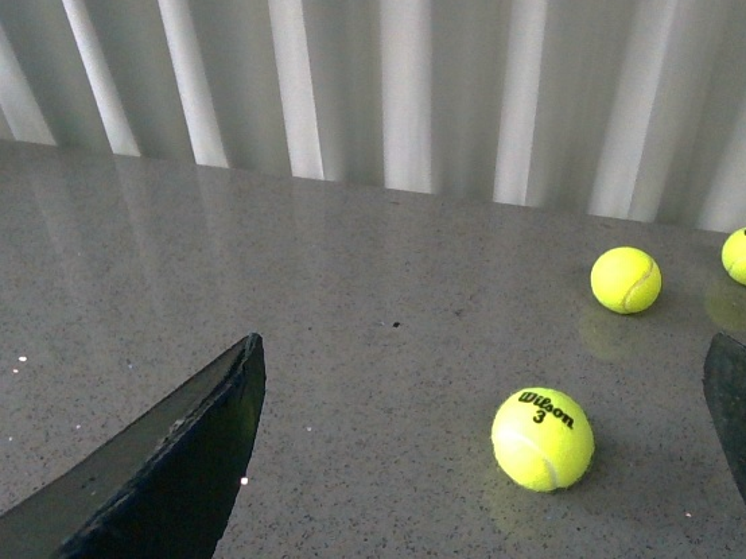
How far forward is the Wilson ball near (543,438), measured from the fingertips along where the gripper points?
163 millimeters
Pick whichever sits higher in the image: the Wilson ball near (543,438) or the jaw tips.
the jaw tips
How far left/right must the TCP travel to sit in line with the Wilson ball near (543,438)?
65 millimeters to the right
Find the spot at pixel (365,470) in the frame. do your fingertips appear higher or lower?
higher
